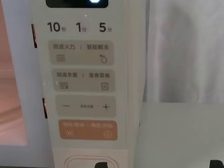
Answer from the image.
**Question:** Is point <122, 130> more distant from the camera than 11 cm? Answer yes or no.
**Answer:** Yes.

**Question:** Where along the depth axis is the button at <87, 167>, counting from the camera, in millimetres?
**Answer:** 281 mm.

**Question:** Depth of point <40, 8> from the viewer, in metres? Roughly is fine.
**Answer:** 0.23 m.

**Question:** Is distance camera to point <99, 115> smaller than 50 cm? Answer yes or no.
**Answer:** Yes.

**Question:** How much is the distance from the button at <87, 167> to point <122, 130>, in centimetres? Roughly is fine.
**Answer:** 6 cm.

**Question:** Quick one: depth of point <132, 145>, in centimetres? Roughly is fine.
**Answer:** 31 cm.

